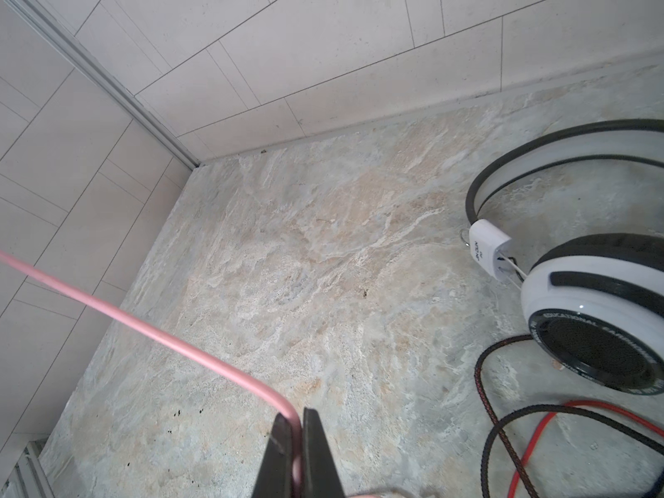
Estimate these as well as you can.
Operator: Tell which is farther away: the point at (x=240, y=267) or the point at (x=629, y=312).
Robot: the point at (x=240, y=267)
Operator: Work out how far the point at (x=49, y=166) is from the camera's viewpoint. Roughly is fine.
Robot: 21in
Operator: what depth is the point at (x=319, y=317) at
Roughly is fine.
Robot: 14in
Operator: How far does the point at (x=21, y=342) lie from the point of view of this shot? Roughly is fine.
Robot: 20in
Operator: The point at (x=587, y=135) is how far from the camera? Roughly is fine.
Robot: 12in
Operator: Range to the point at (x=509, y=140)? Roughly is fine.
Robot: 14in
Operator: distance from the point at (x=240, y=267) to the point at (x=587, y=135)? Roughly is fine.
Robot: 18in
